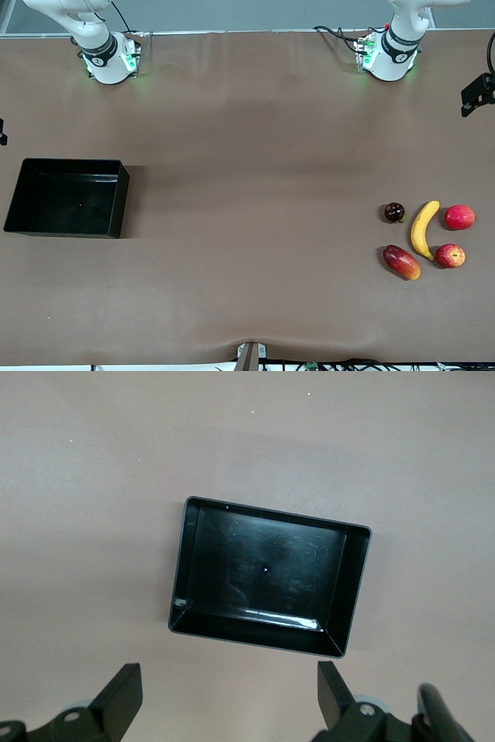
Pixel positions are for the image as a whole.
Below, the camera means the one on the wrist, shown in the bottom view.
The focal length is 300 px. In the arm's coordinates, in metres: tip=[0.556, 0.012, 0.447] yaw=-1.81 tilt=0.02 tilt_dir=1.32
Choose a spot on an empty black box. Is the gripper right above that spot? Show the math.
Empty black box: at (264, 572)
Spot straight below the gripper: (247, 561)
Offset right in the picture ≈ 0.035 m
Offset up in the picture ≈ -0.023 m
Picture right, in the arm's axes = (cos(yaw), sin(yaw)) = (cos(-1.81), sin(-1.81)) = (-0.237, -0.972)
Picture up, in the arm's axes = (-sin(yaw), cos(yaw)) = (0.972, -0.237)
Move = offset right × picture right + offset up × picture up = 0.035 × (-0.237, -0.972) + (-0.023) × (0.972, -0.237) = (-0.031, -0.029) m
Goal = tip + move = (0.556, 0.012) + (-0.031, -0.029) = (0.525, -0.017) m
Distance to move = √((-0.031)² + (-0.029)²) = 0.042 m
Lined up (within 0.02 m)? 0.042 ≥ 0.02, so no
